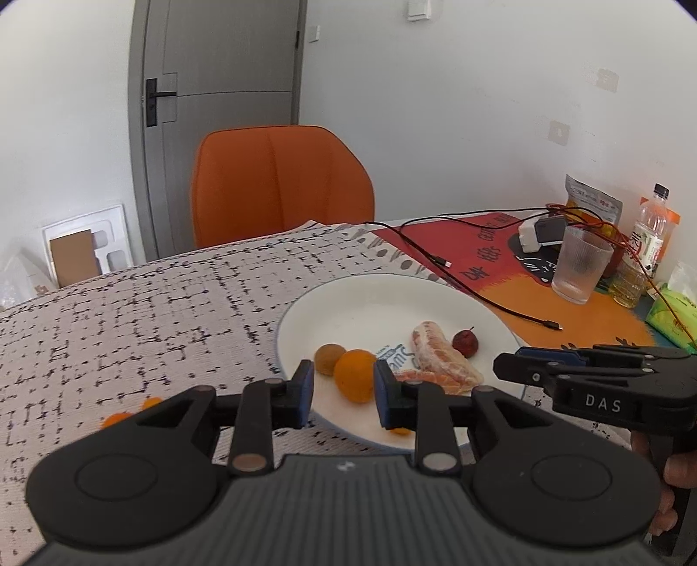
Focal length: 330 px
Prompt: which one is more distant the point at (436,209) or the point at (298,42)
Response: point at (298,42)

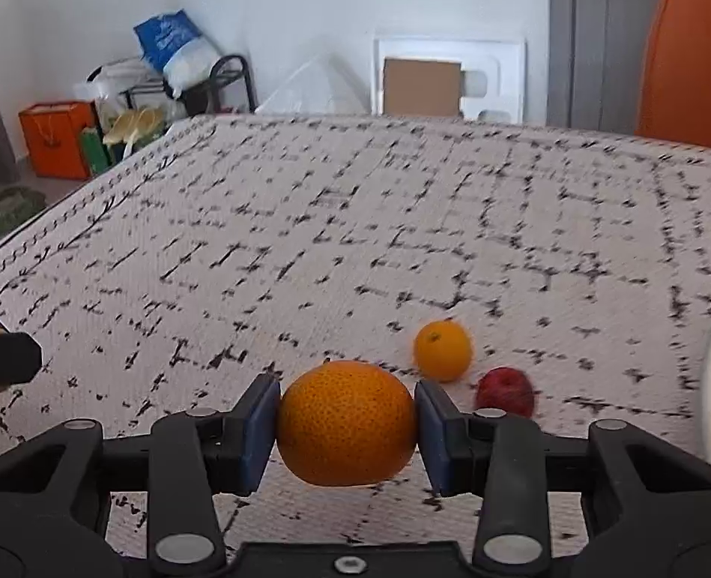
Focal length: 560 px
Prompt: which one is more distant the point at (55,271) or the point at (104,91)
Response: point at (104,91)

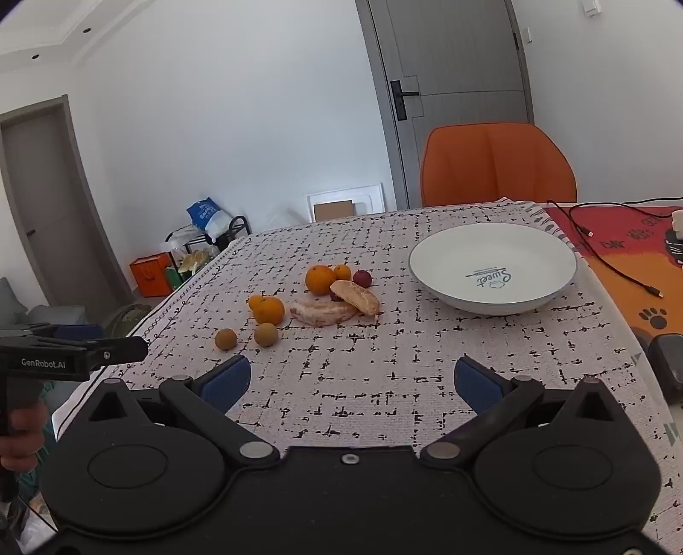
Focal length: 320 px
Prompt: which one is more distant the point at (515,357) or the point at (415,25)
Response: point at (415,25)

